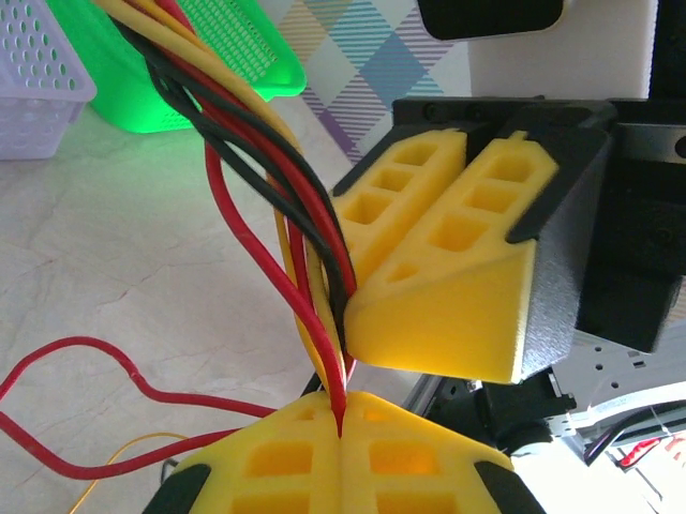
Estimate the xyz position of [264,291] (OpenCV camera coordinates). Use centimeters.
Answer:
(-7.2, 3.3, 41.7)

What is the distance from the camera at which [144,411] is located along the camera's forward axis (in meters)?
0.29

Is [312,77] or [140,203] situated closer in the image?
[140,203]

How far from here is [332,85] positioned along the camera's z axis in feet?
2.47

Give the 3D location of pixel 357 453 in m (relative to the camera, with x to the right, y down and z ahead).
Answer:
(0.003, 0.031, 0.066)

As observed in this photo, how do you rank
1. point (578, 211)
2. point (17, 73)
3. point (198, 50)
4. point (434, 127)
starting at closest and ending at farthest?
1. point (198, 50)
2. point (578, 211)
3. point (434, 127)
4. point (17, 73)

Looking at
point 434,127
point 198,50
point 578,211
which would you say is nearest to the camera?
point 198,50

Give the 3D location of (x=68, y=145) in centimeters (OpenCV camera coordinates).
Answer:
(-23.1, -9.8, 35.8)

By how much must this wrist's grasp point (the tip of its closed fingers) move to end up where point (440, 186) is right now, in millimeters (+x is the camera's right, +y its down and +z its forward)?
(25, -53, 13)

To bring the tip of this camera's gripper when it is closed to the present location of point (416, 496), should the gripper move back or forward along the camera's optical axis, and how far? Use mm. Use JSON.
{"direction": "back", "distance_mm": 34}

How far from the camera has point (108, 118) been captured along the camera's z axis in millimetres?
391

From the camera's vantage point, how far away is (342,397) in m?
0.08

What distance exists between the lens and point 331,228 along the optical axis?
77 mm

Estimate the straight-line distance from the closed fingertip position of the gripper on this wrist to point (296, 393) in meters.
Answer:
0.30

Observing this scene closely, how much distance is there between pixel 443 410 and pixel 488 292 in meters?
0.42

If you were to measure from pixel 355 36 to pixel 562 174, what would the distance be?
2.346ft

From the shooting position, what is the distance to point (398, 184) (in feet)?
0.36

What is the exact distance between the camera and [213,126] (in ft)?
0.22

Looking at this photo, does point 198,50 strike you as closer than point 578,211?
Yes

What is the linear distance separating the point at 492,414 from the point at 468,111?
13.63 inches

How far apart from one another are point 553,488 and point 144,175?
0.64m

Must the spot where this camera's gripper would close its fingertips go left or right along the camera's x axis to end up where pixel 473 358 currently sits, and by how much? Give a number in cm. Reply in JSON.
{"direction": "right", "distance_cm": 2.7}

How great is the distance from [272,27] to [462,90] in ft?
1.01

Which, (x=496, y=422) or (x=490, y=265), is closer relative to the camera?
(x=490, y=265)

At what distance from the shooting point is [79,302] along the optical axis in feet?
0.97

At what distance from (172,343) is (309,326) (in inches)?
11.08

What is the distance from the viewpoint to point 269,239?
18.13 inches
